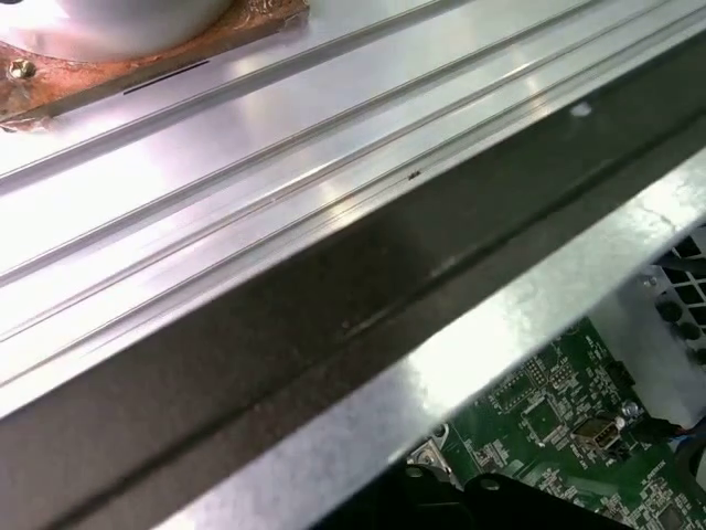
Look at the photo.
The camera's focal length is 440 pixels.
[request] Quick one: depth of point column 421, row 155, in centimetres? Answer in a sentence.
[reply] In camera coordinates, point column 421, row 155 has a depth of 23.0 cm.
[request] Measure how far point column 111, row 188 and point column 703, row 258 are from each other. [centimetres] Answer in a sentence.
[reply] The segment joining point column 111, row 188 and point column 703, row 258 has a length of 28.7 cm.
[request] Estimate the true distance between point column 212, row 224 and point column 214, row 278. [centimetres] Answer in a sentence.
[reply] Taking depth into account, point column 212, row 224 and point column 214, row 278 are 2.6 cm apart.
